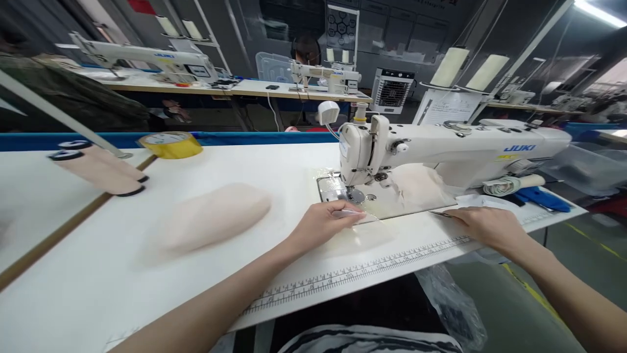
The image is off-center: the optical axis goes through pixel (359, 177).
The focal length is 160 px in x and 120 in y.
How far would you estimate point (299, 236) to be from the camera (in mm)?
209

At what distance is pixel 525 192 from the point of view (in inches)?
17.23

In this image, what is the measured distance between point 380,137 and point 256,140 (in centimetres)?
61.0

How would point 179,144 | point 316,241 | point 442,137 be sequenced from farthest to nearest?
1. point 179,144
2. point 442,137
3. point 316,241

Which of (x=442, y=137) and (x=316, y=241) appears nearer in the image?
(x=316, y=241)

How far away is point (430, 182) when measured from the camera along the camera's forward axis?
1.400 feet

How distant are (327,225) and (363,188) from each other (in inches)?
7.51

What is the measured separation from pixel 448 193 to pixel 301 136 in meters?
0.59

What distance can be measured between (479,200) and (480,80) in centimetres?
47.9

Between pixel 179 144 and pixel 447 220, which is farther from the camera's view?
pixel 179 144

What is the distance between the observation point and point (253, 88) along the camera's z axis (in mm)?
1114

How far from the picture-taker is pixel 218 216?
0.26 meters

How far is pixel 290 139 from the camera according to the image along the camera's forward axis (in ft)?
2.06

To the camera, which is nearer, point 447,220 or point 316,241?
point 316,241

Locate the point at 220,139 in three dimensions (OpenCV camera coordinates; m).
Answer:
(-0.511, -0.183, 0.574)

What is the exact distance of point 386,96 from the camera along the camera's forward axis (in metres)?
2.18

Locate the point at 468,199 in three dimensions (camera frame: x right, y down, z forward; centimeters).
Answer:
(28.6, 7.8, 41.0)

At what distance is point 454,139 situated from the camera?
0.826ft

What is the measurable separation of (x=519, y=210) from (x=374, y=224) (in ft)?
1.27

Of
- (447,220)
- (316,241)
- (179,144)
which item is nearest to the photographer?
(316,241)

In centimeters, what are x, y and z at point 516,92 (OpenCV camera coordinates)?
(198.4, -141.8, 197.9)

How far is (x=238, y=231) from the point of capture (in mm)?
258

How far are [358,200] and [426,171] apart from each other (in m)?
0.24
